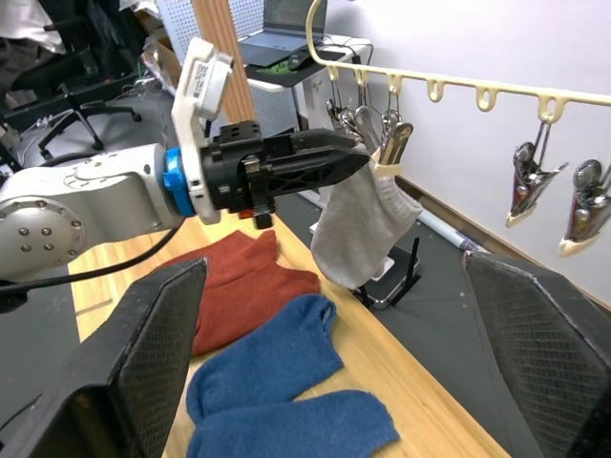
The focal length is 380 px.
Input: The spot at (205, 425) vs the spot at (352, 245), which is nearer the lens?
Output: The spot at (205, 425).
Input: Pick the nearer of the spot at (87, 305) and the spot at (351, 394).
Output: The spot at (351, 394).
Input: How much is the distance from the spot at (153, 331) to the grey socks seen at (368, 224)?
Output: Approx. 29.6 cm.
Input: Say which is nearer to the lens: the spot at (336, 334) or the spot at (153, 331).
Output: The spot at (153, 331).
